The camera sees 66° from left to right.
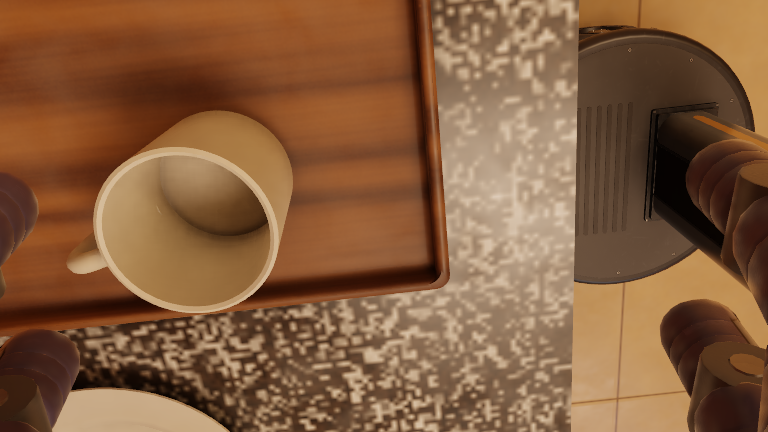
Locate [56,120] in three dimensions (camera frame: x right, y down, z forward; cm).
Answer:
(-19.8, -5.8, 36.1)

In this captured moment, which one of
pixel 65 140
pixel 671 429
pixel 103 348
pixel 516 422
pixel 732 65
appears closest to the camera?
pixel 65 140

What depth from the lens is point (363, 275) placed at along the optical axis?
0.41 metres

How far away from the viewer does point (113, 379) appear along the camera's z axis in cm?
44.5

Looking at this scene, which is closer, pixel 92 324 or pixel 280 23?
pixel 280 23

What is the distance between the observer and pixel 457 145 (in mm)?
384

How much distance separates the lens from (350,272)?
16.05 inches

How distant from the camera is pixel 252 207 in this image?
0.38 metres

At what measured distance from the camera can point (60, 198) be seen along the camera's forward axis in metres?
0.38

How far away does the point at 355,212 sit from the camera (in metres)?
0.39

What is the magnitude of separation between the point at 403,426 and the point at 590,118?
980 millimetres

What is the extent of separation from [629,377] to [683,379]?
75.23 inches

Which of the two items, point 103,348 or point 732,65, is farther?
point 732,65

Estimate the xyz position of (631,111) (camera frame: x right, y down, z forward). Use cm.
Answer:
(52.6, -22.2, 126.9)

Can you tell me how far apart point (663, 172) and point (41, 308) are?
47.35 inches

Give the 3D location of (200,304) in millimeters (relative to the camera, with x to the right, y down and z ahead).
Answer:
(-96, 46, 313)

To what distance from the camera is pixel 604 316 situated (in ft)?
5.82

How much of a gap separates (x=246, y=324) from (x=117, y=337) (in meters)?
0.09

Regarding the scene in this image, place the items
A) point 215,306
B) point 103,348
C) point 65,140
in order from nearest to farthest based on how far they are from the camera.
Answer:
point 215,306
point 65,140
point 103,348

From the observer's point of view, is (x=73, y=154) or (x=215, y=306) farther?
(x=73, y=154)

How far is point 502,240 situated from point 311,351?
0.16 m

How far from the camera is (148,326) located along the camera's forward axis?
1.405ft

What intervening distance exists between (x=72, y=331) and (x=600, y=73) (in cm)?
111.8
